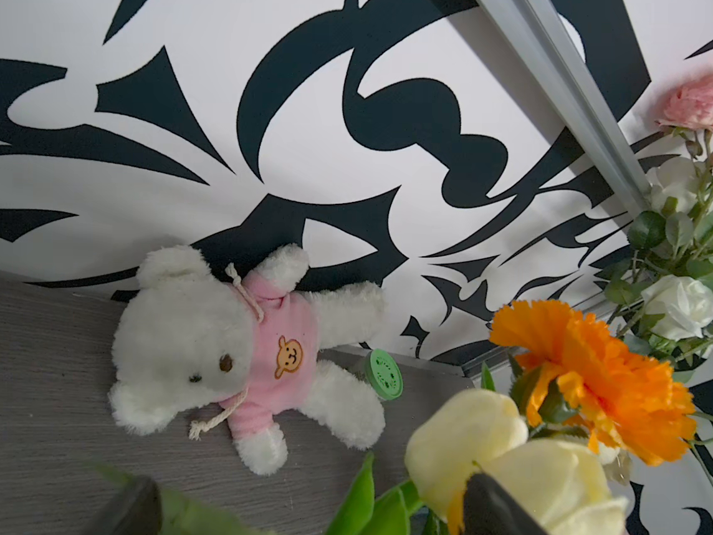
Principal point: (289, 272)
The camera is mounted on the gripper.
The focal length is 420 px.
Assuming camera axes x right, y down, z forward, what's the position vector of the orange marigold with respect to the gripper fingertips, in cm?
Answer:
(10.9, -0.9, 4.8)
how far away is the teddy bear from the gripper's fingertips in x, y and z? use cm and camera axes x right, y down, z forward, measuring from the fingertips.
Answer:
(-7.6, 1.0, 25.1)
